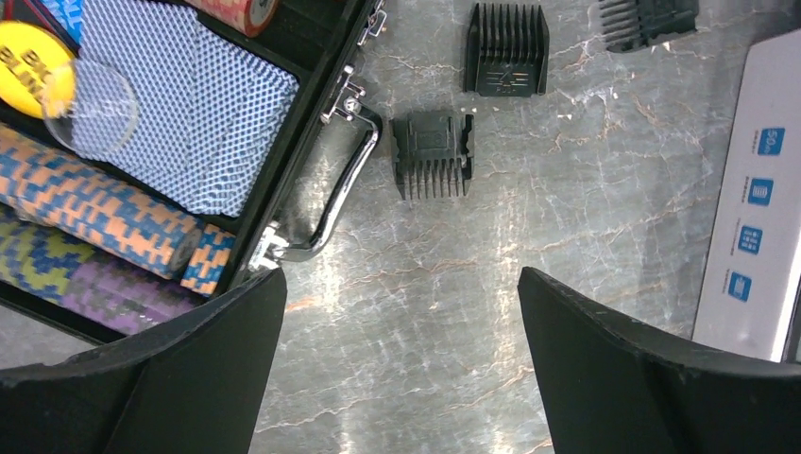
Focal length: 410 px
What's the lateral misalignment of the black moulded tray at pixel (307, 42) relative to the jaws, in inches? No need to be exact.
left: 2 in
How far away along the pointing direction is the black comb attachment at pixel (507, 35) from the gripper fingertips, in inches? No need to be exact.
6 in
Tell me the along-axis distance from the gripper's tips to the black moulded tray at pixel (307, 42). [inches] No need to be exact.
6 in
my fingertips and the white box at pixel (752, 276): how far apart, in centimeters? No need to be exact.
23 cm
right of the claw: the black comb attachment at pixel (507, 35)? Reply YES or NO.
YES
